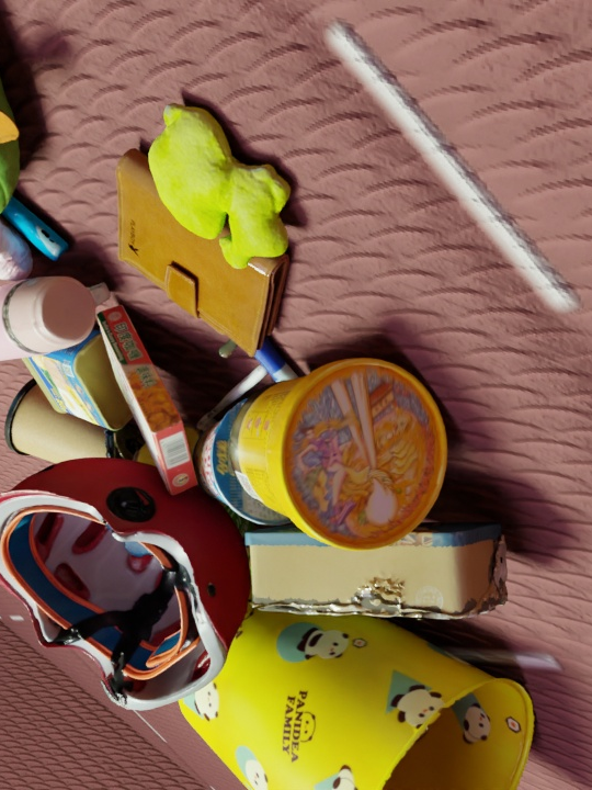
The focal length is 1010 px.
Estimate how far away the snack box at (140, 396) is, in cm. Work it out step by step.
Opposite edges: (103, 302), (191, 488)
Real size ~ 16.9 cm
Apparent size = sqrt((191 - 103)**2 + (488 - 302)**2) = 206 px
Depth = focal length * real size / apparent size = 1010 * 16.9 / 206 = 82.9 cm
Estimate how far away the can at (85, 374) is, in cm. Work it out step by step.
Opposite edges: (82, 341), (119, 430)
Real size ~ 9.1 cm
Apparent size = sqrt((119 - 82)**2 + (430 - 341)**2) = 96 px
Depth = focal length * real size / apparent size = 1010 * 9.1 / 96 = 95.7 cm
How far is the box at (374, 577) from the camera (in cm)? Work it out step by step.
Opposite edges: (250, 570), (507, 570)
Real size ~ 17.9 cm
Apparent size = 507 - 250 = 257 px
Depth = focal length * real size / apparent size = 1010 * 17.9 / 257 = 70.3 cm
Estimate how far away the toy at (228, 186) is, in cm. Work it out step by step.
Opposite edges: (156, 138), (287, 250)
Real size ~ 10.3 cm
Apparent size = sqrt((287 - 156)**2 + (250 - 138)**2) = 172 px
Depth = focal length * real size / apparent size = 1010 * 10.3 / 172 = 60.5 cm
